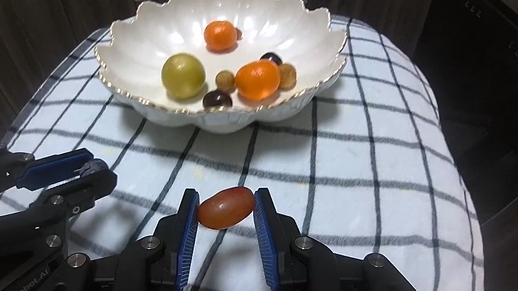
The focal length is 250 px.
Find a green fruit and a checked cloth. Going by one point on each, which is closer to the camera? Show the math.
Green fruit: at (182, 71), depth ≈ 24.5 cm
Checked cloth: at (364, 173), depth ≈ 19.8 cm
Compare the depths: 19.8 < 24.5
Answer: checked cloth
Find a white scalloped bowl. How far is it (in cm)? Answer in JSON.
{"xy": [279, 26], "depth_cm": 33.4}
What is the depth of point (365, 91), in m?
0.27
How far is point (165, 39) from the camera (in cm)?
34.2
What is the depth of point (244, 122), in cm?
19.2
